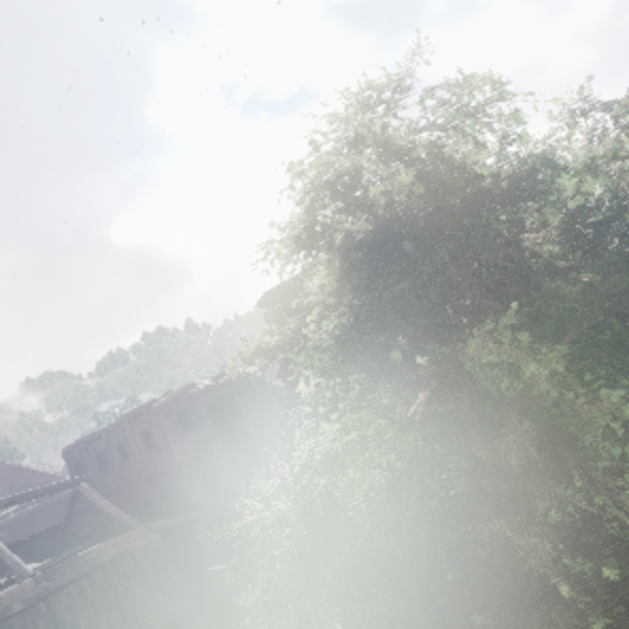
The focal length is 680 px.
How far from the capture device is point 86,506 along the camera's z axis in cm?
2885

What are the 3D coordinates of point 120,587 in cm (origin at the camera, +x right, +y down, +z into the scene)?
(-729, 1030, 2398)

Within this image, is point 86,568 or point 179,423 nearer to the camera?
point 86,568

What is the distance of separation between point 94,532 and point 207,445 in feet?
20.4

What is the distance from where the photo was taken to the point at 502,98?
570cm

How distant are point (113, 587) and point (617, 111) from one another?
79.6 ft

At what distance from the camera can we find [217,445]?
30.1 m

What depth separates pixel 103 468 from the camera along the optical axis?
32.4 m

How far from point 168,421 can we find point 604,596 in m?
24.2

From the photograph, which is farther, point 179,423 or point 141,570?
point 179,423

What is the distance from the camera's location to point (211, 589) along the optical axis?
32024 millimetres

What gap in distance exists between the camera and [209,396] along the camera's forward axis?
30.9m

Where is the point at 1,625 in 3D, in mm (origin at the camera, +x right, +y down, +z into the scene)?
(-10429, 10438, 21013)

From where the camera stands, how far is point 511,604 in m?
7.51

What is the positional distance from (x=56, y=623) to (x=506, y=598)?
19.6 m

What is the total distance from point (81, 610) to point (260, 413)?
14.9 meters

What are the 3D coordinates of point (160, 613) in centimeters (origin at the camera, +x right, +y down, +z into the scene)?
(-596, 1158, 2472)

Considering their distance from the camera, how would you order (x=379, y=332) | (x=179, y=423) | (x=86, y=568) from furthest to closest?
(x=179, y=423)
(x=86, y=568)
(x=379, y=332)

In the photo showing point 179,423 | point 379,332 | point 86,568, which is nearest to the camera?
point 379,332

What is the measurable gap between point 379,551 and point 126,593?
19.2 metres

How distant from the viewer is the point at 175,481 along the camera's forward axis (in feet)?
94.4

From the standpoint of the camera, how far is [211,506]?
28.7m
